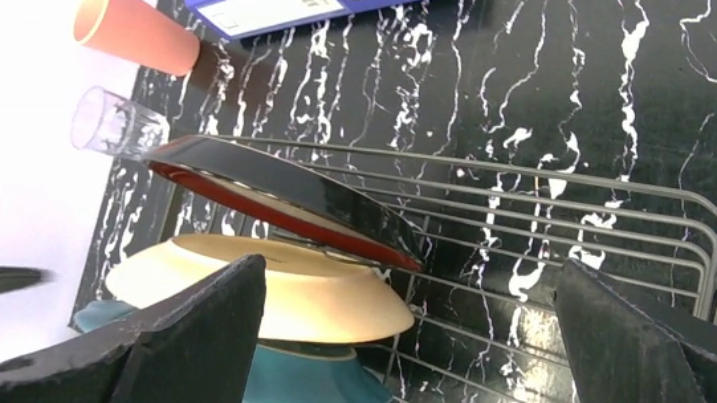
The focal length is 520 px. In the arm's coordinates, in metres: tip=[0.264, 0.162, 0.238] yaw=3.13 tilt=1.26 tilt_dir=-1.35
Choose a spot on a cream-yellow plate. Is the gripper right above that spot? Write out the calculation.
Cream-yellow plate: at (324, 300)
Spot straight below the gripper: (615, 322)
Gap right in the picture ≈ -0.121 m
Gap up in the picture ≈ 0.010 m
Picture right, in the arm's axes = (cos(yaw), sin(yaw)) = (cos(3.13), sin(3.13)) = (-1.000, 0.012)
Picture up, in the arm's axes = (-sin(yaw), cos(yaw)) = (-0.012, -1.000)
Move = gap right · picture right + gap up · picture up = -0.121 · (-1.000, 0.012) + 0.010 · (-0.012, -1.000) = (0.121, -0.011) m
Target = tip + move = (0.264, 0.162) + (0.121, -0.011) = (0.385, 0.151) m
Distance to move = √(0.121² + (-0.011)²) = 0.121 m
Lined up (within 0.02 m)? 0.121 ≥ 0.02, so no
